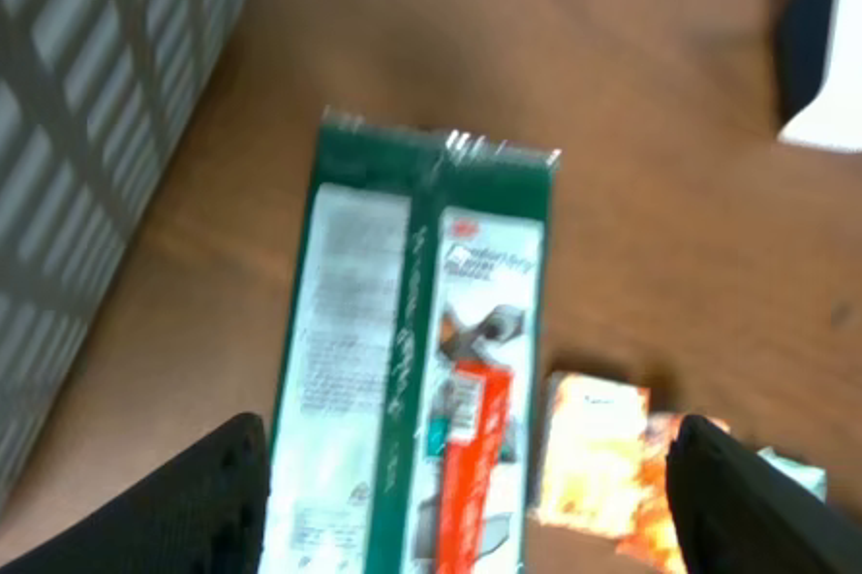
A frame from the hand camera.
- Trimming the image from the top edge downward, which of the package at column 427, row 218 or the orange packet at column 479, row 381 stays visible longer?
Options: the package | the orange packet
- the orange packet
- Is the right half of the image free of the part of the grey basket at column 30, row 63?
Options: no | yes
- yes
